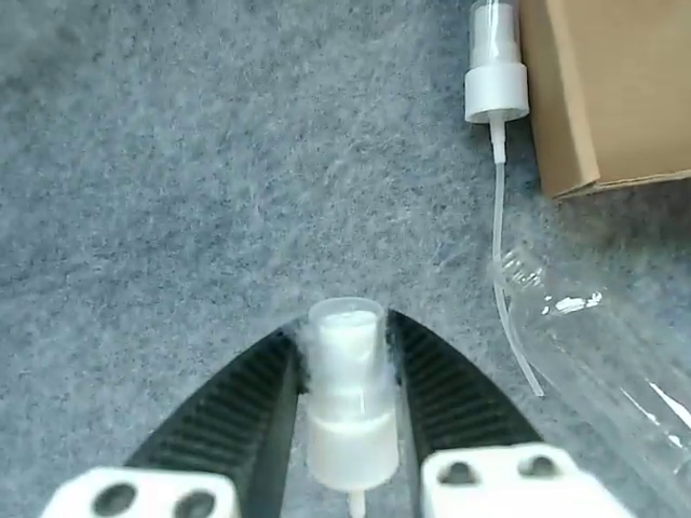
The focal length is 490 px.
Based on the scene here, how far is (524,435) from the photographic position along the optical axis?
3.38 inches

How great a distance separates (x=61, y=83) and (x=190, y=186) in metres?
0.073

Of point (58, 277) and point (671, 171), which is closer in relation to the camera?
point (671, 171)

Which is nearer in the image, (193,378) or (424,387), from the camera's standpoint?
(424,387)

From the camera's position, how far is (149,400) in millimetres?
212

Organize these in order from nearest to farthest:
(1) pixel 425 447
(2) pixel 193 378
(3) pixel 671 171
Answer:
(1) pixel 425 447 < (3) pixel 671 171 < (2) pixel 193 378

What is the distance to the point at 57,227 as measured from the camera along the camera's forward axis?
213 millimetres

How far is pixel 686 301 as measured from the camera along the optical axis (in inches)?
7.33

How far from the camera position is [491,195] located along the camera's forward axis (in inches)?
7.59

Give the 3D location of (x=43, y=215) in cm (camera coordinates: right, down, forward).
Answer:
(-13.1, -1.9, 21.4)

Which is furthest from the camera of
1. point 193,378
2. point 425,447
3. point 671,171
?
point 193,378

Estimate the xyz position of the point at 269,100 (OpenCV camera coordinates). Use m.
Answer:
(-0.031, -0.065, 0.201)

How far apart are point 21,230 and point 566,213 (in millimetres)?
230

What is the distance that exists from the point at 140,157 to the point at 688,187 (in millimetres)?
218

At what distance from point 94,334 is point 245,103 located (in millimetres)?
119

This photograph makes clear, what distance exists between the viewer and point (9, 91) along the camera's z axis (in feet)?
0.701

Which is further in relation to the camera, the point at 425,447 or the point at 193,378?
the point at 193,378

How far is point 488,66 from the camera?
172mm

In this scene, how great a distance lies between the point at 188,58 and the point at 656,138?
18.7 centimetres

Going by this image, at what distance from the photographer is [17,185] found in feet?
0.704

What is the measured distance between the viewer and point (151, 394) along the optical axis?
8.32 inches

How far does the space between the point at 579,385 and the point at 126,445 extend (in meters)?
0.191

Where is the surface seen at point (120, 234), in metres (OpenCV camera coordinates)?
(-0.096, -0.010, 0.210)
